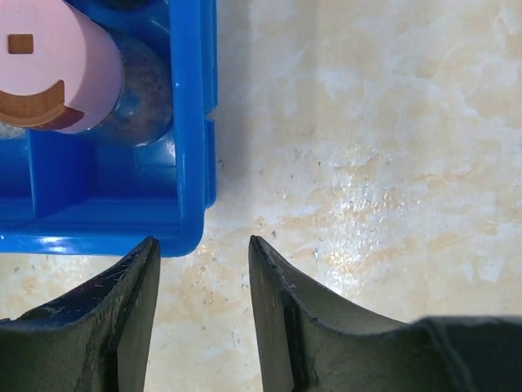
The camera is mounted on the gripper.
Tell me the gap between the fingertips and the blue tray @ (43, 193).
(1) 0.096 m
(2) 0.155 m
Answer: (1)
Approach-axis distance from fingertips to the pink-capped bottle @ (62, 76), please.
(1) 0.054 m
(2) 0.027 m
Answer: (2)
How far across, left or right, is the pink-capped bottle @ (62, 76) from the jaws?
(1) 0.047 m right
(2) 0.047 m left
Answer: (2)
